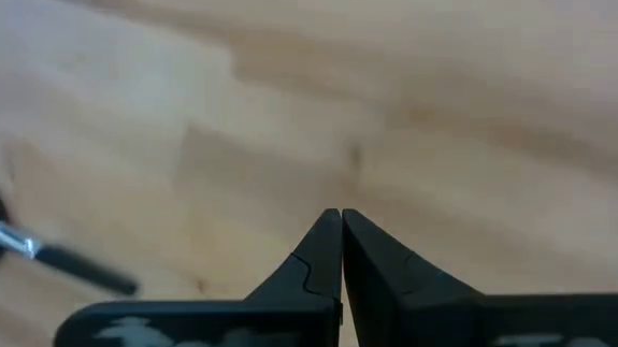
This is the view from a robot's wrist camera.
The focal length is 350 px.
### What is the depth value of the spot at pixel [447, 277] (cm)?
approx. 7 centimetres

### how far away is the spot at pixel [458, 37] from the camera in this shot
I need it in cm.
approx. 15 centimetres

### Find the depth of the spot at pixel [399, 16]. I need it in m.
approx. 0.15 metres

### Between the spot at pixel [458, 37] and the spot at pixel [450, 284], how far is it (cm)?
approx. 12 centimetres

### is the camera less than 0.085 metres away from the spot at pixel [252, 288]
no

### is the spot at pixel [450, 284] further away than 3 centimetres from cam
yes

